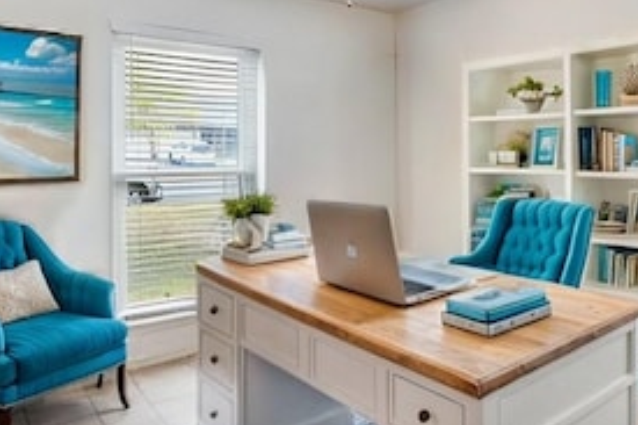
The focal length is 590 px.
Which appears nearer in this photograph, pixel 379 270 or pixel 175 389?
pixel 379 270

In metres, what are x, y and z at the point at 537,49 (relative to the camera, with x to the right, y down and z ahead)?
(1.37, -1.02, 3.40)

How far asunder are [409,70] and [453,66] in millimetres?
528

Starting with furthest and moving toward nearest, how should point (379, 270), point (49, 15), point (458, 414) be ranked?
point (49, 15)
point (379, 270)
point (458, 414)

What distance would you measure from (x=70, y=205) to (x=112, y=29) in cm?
105

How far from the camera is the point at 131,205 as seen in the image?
13.3ft

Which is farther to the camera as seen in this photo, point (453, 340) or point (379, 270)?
point (379, 270)

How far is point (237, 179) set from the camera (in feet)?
14.2

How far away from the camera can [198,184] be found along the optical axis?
13.8 feet

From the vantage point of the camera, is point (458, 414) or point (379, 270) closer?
point (458, 414)

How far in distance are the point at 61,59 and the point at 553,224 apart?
9.34 feet

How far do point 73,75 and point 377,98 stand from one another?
2090 millimetres

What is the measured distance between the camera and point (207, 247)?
14.0 feet

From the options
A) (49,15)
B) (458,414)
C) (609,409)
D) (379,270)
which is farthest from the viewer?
(49,15)

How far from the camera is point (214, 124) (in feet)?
13.8

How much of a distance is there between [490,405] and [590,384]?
441 millimetres

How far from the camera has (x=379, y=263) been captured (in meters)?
1.85

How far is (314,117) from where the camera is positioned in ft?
14.6

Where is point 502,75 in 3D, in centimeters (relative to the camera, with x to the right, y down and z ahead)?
(126, -94, 377)

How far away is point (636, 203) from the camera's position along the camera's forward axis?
284 centimetres

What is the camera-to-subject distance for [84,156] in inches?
149

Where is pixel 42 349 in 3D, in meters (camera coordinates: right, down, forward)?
(-1.14, 0.57, 3.00)

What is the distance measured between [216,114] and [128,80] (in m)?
0.57
